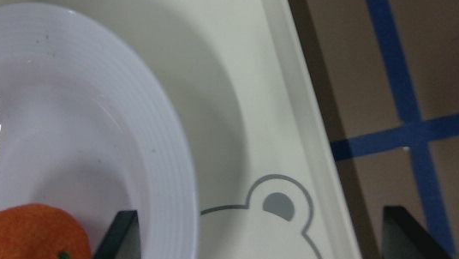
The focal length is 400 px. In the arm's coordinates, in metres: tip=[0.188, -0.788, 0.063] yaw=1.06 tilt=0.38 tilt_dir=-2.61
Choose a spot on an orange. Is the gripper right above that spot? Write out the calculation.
Orange: at (20, 242)
Spot straight below the gripper: (283, 189)
Offset right in the picture ≈ -0.122 m
Offset up in the picture ≈ -0.020 m
Picture right, in the arm's axes = (cos(yaw), sin(yaw)) = (cos(1.06), sin(1.06)) = (0.489, 0.872)
Picture up, in the arm's axes = (-sin(yaw), cos(yaw)) = (-0.872, 0.489)
Move = offset right × picture right + offset up × picture up = -0.122 × (0.489, 0.872) + (-0.020) × (-0.872, 0.489) = (-0.042, -0.116) m
Target = tip + move = (0.188, -0.788) + (-0.042, -0.116) = (0.146, -0.904) m
Distance to move = √((-0.042)² + (-0.116)²) = 0.123 m
Lined up (within 0.02 m)? 0.123 ≥ 0.02, so no
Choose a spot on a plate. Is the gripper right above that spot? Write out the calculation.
Plate: at (66, 123)
Spot straight below the gripper: (283, 189)
Offset right in the picture ≈ -0.133 m
Offset up in the picture ≈ 0.035 m
Picture right, in the arm's axes = (cos(yaw), sin(yaw)) = (cos(1.06), sin(1.06)) = (0.489, 0.872)
Picture up, in the arm's axes = (-sin(yaw), cos(yaw)) = (-0.872, 0.489)
Move = offset right × picture right + offset up × picture up = -0.133 × (0.489, 0.872) + 0.035 × (-0.872, 0.489) = (-0.096, -0.099) m
Target = tip + move = (0.188, -0.788) + (-0.096, -0.099) = (0.092, -0.887) m
Distance to move = √((-0.096)² + (-0.099)²) = 0.138 m
Lined up (within 0.02 m)? 0.138 ≥ 0.02, so no
